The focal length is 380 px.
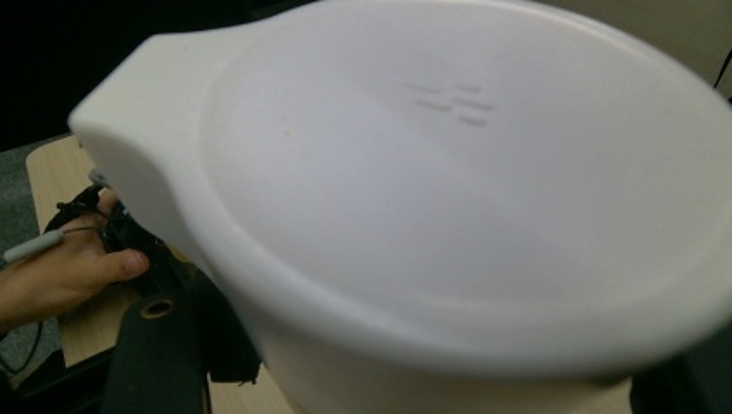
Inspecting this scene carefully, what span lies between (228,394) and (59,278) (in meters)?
0.184

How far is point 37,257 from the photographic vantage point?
0.332 meters

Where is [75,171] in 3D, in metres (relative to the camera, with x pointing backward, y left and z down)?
(-0.448, 0.349, -0.042)

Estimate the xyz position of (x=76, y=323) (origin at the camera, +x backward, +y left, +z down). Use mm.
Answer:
(-338, 262, 106)

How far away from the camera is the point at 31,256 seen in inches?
13.12

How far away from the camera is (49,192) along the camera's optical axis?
16.88 inches

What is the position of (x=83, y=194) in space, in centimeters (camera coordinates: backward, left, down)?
(-34.2, 25.9, -1.2)

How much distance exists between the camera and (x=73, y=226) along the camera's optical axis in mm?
338

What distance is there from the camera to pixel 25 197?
116.0cm

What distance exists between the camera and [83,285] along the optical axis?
32.6 centimetres

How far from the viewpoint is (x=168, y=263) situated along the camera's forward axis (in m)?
0.349

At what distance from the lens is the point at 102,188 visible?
0.343 meters

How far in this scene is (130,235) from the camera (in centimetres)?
34.3
